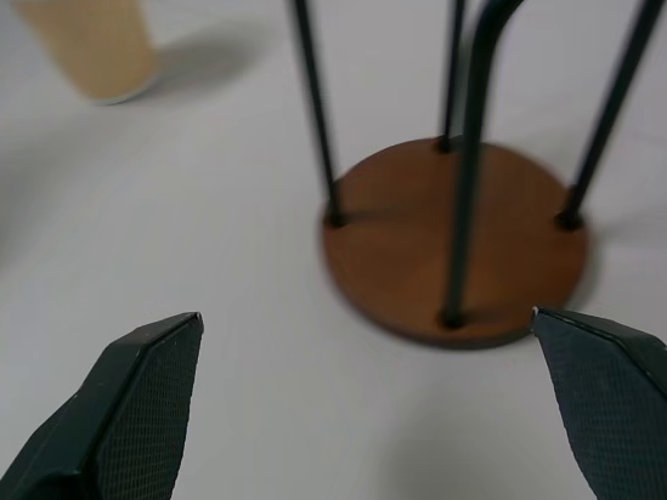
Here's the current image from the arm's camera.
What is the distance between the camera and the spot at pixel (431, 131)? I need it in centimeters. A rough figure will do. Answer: 23 centimeters.
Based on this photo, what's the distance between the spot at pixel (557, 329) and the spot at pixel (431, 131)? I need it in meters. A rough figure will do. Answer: 0.15 meters.
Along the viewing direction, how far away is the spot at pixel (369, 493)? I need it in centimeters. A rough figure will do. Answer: 13 centimeters.
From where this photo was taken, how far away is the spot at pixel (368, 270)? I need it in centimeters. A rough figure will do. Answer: 19 centimeters.
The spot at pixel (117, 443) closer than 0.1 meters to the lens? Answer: Yes.
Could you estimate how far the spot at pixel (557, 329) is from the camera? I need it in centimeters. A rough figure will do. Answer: 9 centimeters.
